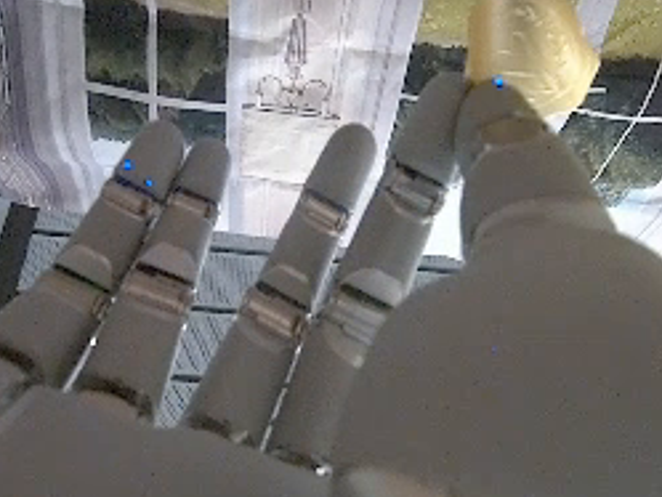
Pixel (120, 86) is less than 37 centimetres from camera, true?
No
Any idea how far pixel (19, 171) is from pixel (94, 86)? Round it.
20 centimetres
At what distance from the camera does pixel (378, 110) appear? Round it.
That's 68 centimetres.
